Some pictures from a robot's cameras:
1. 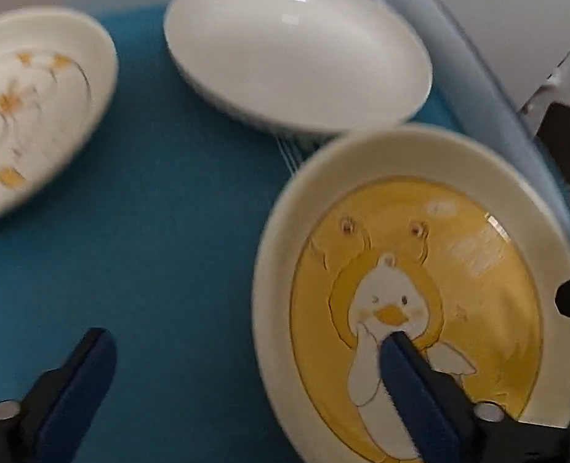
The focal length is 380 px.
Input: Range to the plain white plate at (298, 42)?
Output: 0.277 meters
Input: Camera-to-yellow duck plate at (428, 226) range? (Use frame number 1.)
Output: 0.221 meters
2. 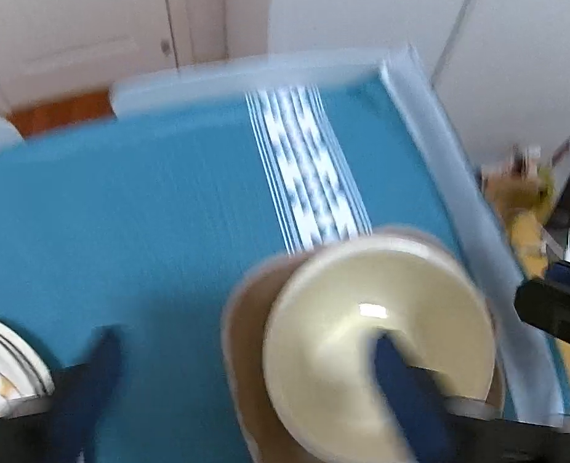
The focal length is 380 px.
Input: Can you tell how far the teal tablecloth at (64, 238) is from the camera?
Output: 0.290 meters
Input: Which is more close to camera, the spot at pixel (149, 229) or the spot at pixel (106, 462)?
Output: The spot at pixel (106, 462)
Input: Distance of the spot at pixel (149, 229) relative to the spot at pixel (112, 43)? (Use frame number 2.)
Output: 1.128 meters
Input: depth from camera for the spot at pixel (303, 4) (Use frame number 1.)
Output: 0.284 meters
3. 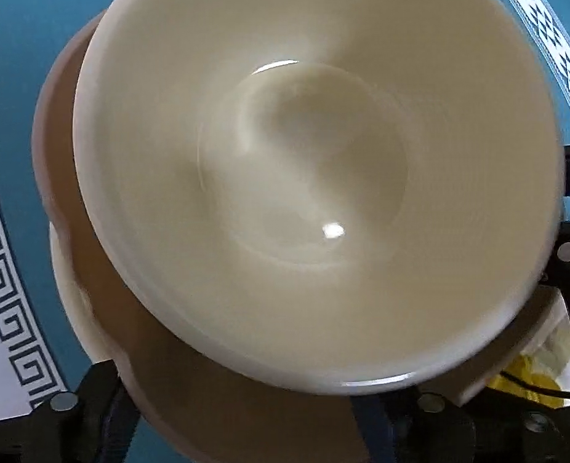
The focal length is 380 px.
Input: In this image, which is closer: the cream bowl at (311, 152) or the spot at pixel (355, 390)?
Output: The spot at pixel (355, 390)
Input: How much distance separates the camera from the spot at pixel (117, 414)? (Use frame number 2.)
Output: 0.232 meters
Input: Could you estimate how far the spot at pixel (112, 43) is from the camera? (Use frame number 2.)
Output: 1.095 meters
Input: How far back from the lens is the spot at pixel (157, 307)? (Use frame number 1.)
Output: 0.192 meters
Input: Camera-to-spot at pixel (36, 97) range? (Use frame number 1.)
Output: 0.208 meters
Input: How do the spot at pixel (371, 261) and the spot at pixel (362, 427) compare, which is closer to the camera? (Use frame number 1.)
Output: The spot at pixel (362, 427)
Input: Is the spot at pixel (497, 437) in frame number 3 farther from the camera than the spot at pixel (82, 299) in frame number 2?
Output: No
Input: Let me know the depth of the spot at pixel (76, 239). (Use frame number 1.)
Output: 0.197 meters
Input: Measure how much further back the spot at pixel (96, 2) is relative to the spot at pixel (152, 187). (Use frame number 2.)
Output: 0.602 meters
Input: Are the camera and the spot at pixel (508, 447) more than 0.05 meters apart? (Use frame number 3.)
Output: Yes
